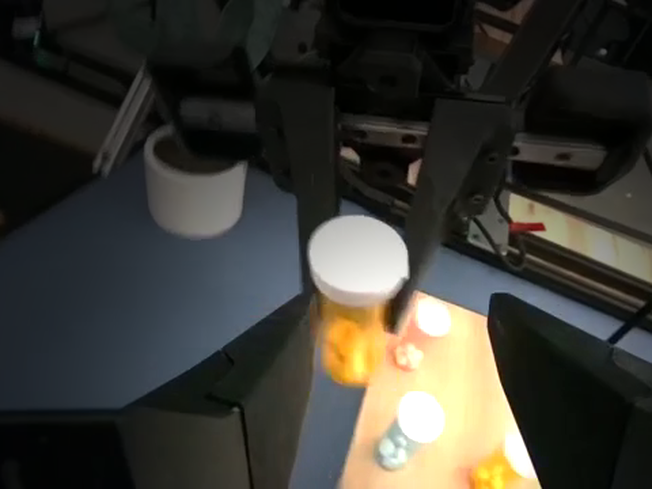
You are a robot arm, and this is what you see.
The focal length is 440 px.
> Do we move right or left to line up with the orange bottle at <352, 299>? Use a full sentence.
To center on the orange bottle at <352, 299>, the arm must translate left.
